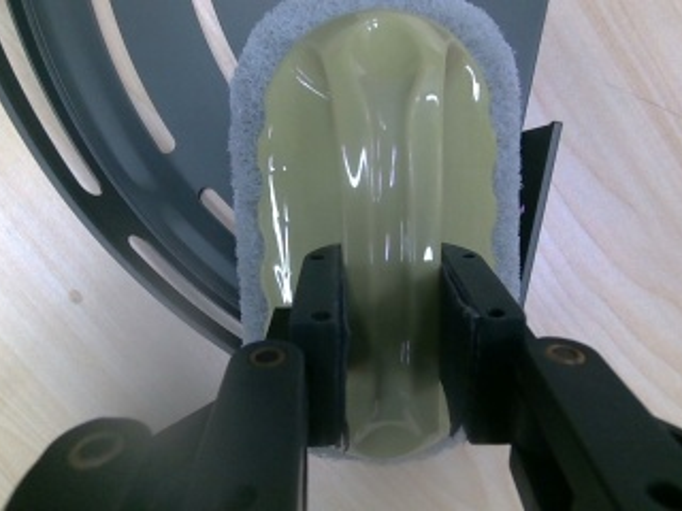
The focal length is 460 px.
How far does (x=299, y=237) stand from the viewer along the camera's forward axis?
10.5 centimetres

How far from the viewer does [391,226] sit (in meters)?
0.092

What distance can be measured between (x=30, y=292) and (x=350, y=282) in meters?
0.189

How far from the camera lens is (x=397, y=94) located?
90 millimetres

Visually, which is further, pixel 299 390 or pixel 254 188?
pixel 254 188

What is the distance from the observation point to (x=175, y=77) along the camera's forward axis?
194mm

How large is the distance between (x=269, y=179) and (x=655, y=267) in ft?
0.620

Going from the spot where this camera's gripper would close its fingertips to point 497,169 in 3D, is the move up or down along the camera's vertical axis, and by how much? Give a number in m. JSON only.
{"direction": "up", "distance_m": 0.028}

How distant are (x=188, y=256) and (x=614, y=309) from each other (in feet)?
0.641

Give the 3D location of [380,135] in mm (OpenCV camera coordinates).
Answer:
(8, -23, 90)

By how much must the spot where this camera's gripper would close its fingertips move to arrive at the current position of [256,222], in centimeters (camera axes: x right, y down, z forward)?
(-3.1, -1.4, 0.1)

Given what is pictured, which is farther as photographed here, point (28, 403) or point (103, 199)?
point (28, 403)

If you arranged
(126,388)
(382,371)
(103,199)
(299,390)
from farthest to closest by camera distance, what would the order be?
(126,388)
(103,199)
(382,371)
(299,390)

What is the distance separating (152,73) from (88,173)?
0.055m

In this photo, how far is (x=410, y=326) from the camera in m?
0.094

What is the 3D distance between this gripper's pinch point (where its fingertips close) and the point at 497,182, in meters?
0.038

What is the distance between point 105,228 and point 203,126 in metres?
0.059

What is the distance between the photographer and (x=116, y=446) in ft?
0.191

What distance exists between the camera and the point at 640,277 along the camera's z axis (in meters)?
0.207

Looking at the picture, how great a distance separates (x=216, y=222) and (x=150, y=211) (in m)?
0.029

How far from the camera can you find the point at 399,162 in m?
0.090

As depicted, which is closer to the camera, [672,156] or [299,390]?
[299,390]

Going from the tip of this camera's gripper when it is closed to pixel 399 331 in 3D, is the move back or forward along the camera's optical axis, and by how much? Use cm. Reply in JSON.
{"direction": "back", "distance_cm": 1.9}

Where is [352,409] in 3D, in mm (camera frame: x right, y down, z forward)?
(2, 32, 96)

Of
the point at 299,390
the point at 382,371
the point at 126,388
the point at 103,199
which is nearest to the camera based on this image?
the point at 299,390

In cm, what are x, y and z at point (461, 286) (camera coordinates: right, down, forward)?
(2.2, 0.6, 8.5)

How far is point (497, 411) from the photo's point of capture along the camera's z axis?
79 mm
